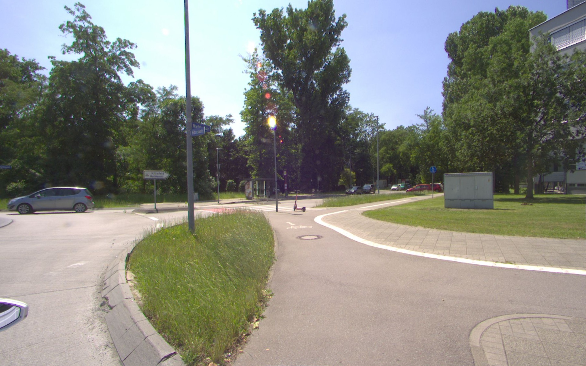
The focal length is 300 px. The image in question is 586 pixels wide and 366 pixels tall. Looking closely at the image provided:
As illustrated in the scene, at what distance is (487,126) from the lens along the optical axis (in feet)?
72.1

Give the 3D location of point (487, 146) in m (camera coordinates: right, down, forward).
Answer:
(13.46, -2.83, 20.82)

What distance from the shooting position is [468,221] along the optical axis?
32.4 feet

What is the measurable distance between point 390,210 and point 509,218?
549 cm

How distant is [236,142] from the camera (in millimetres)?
55845

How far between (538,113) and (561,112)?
87.0 inches

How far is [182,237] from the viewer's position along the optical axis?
802 cm

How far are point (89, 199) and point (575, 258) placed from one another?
22.8m

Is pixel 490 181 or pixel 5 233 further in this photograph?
pixel 490 181

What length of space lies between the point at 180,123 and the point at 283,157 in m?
16.7

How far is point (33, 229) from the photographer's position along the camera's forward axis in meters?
10.2

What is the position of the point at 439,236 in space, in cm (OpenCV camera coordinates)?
(373, 119, 769)

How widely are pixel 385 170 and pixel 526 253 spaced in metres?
76.7

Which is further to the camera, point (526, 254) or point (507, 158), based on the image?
point (507, 158)

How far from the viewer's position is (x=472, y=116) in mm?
23334

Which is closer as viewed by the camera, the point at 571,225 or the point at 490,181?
the point at 571,225

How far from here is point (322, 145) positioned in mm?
57798

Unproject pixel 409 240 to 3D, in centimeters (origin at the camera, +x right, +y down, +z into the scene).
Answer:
(287, 124, 742)

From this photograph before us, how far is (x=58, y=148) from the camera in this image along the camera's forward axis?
33.3 metres

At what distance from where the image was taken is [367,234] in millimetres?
8557

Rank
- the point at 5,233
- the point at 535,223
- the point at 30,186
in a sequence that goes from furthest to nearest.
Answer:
the point at 30,186
the point at 5,233
the point at 535,223

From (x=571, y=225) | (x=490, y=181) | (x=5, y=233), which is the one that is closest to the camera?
(x=571, y=225)

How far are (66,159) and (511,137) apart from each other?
136ft
